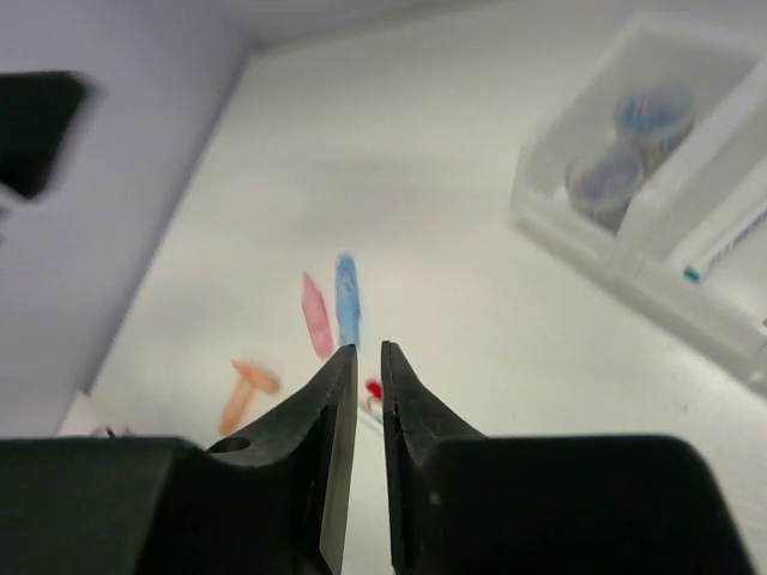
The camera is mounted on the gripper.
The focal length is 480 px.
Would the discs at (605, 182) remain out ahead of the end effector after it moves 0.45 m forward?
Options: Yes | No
No

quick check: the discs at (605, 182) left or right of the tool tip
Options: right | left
right

